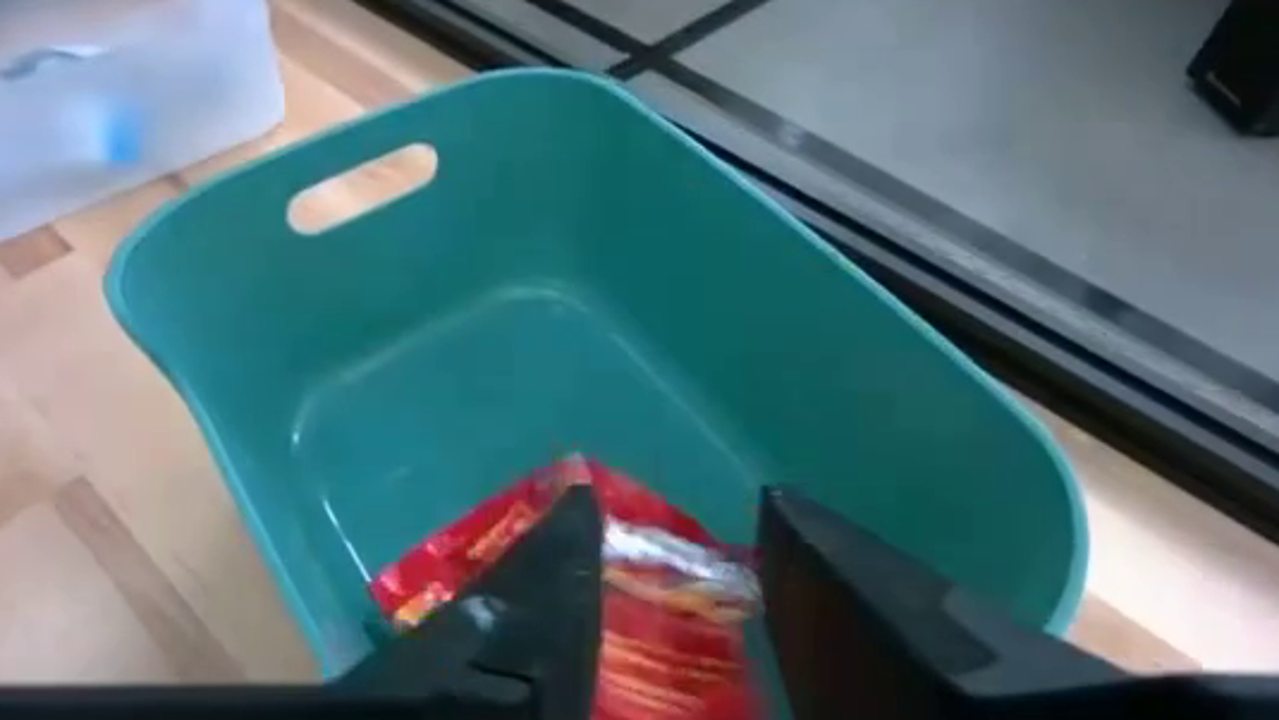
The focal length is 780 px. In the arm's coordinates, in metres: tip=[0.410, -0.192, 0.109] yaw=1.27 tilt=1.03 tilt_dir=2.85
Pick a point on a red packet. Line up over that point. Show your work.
Red packet: at (677, 654)
Going straight down, the gripper lands at: (679, 713)
Gap right in the image ~ 0.000 m
Gap up in the image ~ 0.014 m
Image right, in the arm's axes = (cos(yaw), sin(yaw)) = (cos(1.27), sin(1.27)) = (0.296, 0.955)
Image up, in the arm's axes = (-sin(yaw), cos(yaw)) = (-0.955, 0.296)
Move = gap right * image right + gap up * image up = 0.000 * (0.296, 0.955) + 0.014 * (-0.955, 0.296) = (-0.013, 0.004) m
Target = tip + move = (0.410, -0.192) + (-0.013, 0.004) = (0.397, -0.188) m
Length of the move = sqrt((-0.013)**2 + 0.004**2) = 0.014 m
Lined up to begin with (within 0.02 m)? 0.014 < 0.02, so yes
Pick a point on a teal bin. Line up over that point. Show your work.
Teal bin: at (869, 424)
Going straight down, the gripper lands at: (679, 713)
Gap right in the image ~ 0.049 m
Gap up in the image ~ 0.064 m
Image right, in the arm's axes = (cos(yaw), sin(yaw)) = (cos(1.27), sin(1.27)) = (0.296, 0.955)
Image up, in the arm's axes = (-sin(yaw), cos(yaw)) = (-0.955, 0.296)
Move = gap right * image right + gap up * image up = 0.049 * (0.296, 0.955) + 0.064 * (-0.955, 0.296) = (-0.047, 0.066) m
Target = tip + move = (0.410, -0.192) + (-0.047, 0.066) = (0.363, -0.126) m
Length of the move = sqrt((-0.047)**2 + 0.066**2) = 0.081 m
Lined up to begin with (within 0.02 m)? 0.081 >= 0.02, so no
